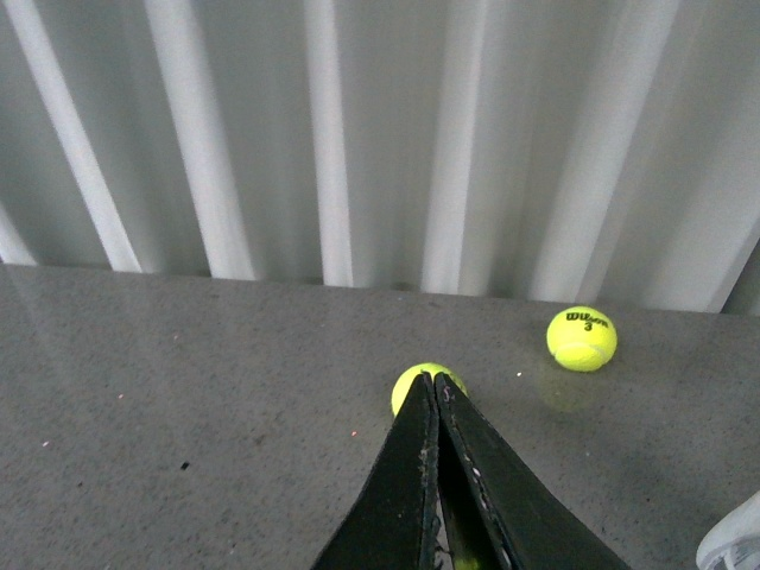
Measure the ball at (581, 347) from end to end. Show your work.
True size: about 6.7 cm
Endpoints: (581, 306), (581, 371)
Apparent size = 371 - 306 = 65 px
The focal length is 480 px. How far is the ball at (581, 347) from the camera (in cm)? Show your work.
Distance = focal length * true size / apparent size = 480 * 6.7 / 65 = 49.5 cm
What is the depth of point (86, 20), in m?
0.470
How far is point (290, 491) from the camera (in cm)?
38.5
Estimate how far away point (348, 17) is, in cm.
43.6
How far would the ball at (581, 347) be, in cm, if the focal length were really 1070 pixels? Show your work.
Distance = focal length * true size / apparent size = 1070 * 6.7 / 65 = 110.3 cm
